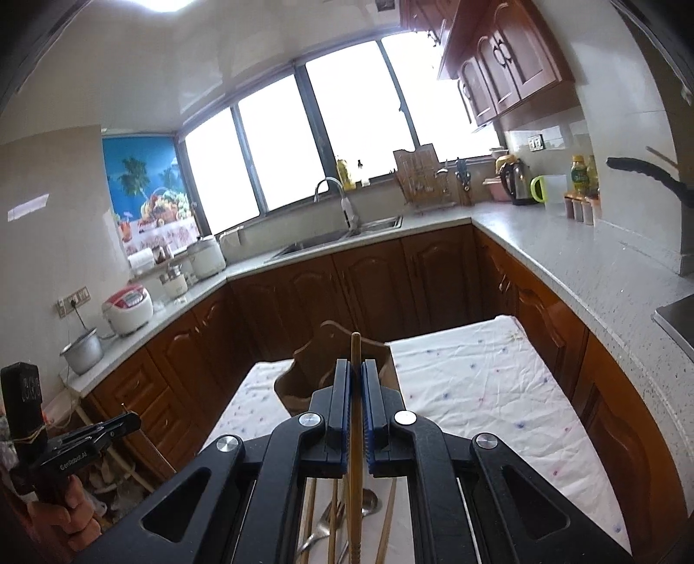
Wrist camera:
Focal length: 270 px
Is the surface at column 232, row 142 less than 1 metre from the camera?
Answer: no
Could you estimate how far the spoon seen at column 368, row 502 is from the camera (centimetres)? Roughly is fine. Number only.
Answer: 25
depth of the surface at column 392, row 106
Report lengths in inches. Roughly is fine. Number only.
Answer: 61
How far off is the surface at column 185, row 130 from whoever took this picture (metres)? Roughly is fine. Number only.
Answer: 1.80
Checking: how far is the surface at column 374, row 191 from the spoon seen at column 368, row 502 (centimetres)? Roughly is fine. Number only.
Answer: 172
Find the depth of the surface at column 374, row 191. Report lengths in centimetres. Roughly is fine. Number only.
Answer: 168
